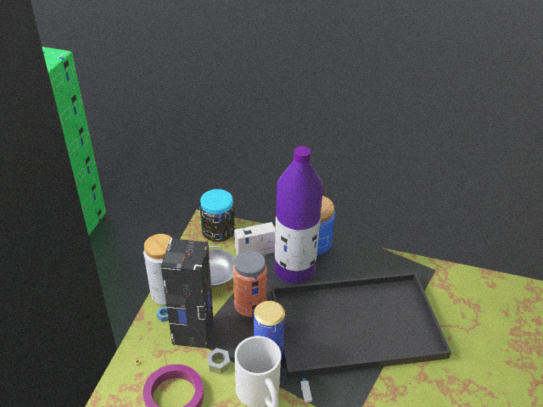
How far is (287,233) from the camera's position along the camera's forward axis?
1191 millimetres

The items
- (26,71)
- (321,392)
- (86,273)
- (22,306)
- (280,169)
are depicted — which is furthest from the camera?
(280,169)

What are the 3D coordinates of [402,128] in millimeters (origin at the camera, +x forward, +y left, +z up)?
(3244, -697, 399)

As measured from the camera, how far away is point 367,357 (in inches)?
44.91

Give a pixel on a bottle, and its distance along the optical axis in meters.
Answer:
(298,219), 1.158 meters

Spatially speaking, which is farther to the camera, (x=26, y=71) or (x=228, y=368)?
(x=26, y=71)

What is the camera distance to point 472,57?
152.22 inches

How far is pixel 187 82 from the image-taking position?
11.684 feet

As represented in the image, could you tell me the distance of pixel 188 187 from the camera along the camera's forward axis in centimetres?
283.9

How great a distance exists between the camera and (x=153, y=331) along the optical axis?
3.872 ft

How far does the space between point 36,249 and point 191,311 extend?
0.523m

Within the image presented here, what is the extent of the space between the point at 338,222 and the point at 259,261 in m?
1.567

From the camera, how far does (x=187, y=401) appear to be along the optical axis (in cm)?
107.0

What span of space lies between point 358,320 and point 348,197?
5.348 feet

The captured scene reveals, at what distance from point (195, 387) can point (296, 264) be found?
0.322m

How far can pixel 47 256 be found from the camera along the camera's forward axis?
1460 millimetres

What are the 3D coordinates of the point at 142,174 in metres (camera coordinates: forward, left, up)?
(2.909, 0.616, 0.139)

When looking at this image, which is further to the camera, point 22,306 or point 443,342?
point 22,306
